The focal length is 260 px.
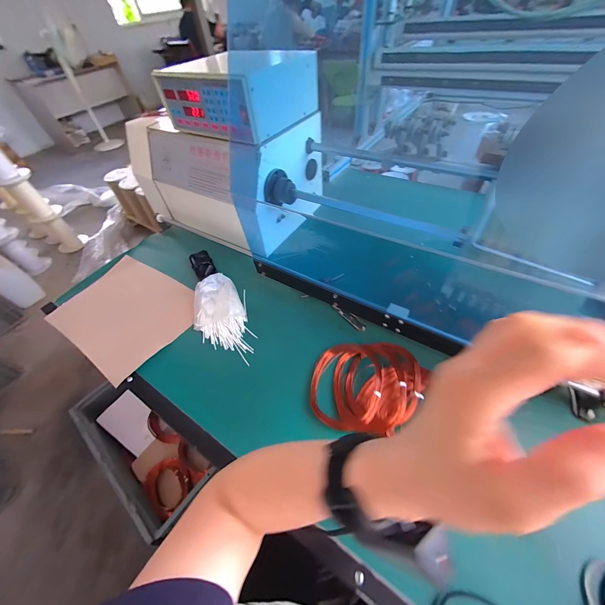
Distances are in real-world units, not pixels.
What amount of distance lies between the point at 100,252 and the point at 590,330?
9.241ft

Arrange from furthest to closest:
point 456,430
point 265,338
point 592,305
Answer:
point 265,338 → point 592,305 → point 456,430

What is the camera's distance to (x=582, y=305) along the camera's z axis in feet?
1.277

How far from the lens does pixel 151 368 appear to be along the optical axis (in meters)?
0.525

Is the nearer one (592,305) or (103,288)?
(592,305)

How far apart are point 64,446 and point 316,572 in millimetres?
1241

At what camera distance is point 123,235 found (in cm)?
234.9

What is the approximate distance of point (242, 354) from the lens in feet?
1.758

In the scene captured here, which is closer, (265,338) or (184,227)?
(265,338)

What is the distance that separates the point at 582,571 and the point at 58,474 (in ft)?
5.376

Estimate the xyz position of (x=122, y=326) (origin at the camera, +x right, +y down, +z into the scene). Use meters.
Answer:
(-0.553, 0.073, 0.801)

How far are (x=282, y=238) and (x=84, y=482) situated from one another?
1.331 m

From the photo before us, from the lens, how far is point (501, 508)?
107 mm

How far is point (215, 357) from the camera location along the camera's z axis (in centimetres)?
53.6

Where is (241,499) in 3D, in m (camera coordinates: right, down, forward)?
(-0.056, 0.181, 0.239)

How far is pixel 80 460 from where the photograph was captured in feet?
3.688

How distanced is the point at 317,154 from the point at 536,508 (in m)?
0.810

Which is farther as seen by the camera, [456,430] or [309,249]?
[309,249]

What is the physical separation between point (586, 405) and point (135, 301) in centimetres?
107.6

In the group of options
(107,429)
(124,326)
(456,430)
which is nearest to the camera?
(456,430)

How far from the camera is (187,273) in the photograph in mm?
821

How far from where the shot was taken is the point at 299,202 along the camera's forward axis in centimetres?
83.7

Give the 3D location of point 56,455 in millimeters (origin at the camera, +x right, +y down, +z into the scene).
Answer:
(-1070, 667, 1132)
